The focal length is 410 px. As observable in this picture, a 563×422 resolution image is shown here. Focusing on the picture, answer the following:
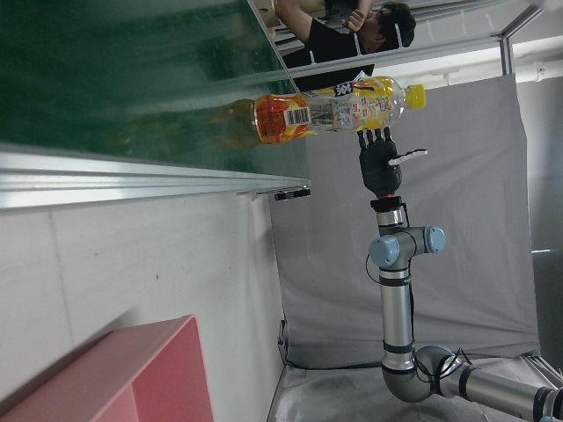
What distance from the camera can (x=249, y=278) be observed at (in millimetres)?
1176

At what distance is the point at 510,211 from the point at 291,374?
97.7cm

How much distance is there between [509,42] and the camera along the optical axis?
55.78 inches

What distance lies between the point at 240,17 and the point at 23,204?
45.1 cm

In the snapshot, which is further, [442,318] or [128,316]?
[442,318]

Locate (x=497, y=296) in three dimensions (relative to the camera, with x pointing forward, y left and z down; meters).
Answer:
(1.483, -0.785, 0.316)

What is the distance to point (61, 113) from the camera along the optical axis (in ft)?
0.52

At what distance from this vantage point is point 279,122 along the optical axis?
54.9 cm

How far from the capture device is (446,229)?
58.83 inches

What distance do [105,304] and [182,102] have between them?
1.054 ft

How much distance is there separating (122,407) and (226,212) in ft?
1.92

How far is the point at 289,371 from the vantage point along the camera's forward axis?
4.793 feet

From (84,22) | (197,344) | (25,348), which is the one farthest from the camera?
(197,344)

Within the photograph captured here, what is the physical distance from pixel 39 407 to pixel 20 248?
0.14m

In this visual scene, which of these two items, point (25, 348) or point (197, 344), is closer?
point (25, 348)

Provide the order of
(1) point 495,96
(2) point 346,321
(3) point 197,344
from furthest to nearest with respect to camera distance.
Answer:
(2) point 346,321 > (1) point 495,96 > (3) point 197,344

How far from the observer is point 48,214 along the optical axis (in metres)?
0.42

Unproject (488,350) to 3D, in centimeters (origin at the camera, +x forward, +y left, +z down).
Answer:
(149.6, -76.1, 51.7)

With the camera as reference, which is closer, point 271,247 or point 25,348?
point 25,348

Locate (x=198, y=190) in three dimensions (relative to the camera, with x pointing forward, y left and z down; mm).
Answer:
(299, 62, -15)

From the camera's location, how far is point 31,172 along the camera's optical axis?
14.3 cm

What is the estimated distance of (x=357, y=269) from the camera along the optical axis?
5.075 feet

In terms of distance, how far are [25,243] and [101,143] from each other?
269 mm
